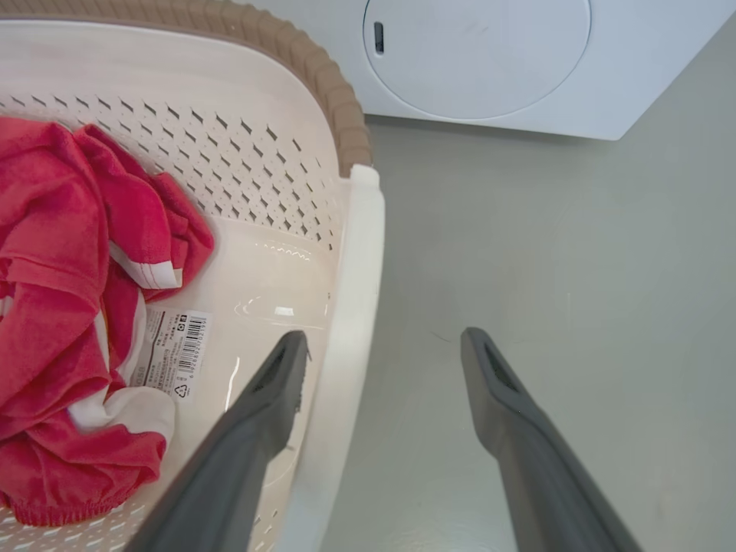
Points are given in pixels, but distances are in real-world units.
Prompt: Tell me the distance between the spot at pixel (717, 285) and the spot at pixel (12, 291).
Response: Straight-line distance, the spot at pixel (717, 285) to the spot at pixel (12, 291): 39.8 centimetres.

Prompt: I need the actual distance from the spot at pixel (87, 483) to the spot at pixel (340, 126), not the on-screen one.
Response: Straight-line distance, the spot at pixel (87, 483) to the spot at pixel (340, 126): 19.8 centimetres.

Prompt: Which of the spot at pixel (19, 404) and the spot at pixel (717, 285) is at the front, depth-wise?
Response: Weighing the spot at pixel (19, 404) against the spot at pixel (717, 285) for camera distance, the nearer is the spot at pixel (19, 404).

Prompt: Let me know how far beyond the spot at pixel (340, 126) the spot at pixel (629, 362) sits along the viewing direction.
Response: The extra depth of the spot at pixel (629, 362) over the spot at pixel (340, 126) is 10.9 centimetres.

Prompt: Let me know the depth of the spot at pixel (609, 109).
Response: The depth of the spot at pixel (609, 109) is 19.9 centimetres.

Prompt: Along the viewing direction, how far away is the spot at pixel (12, 291)?
Response: The spot at pixel (12, 291) appears at a camera distance of 17.7 centimetres.

Prompt: How far is the spot at pixel (87, 483) from me, looking through this camera?
Response: Along the camera's viewing axis, the spot at pixel (87, 483) is 17.2 centimetres out.

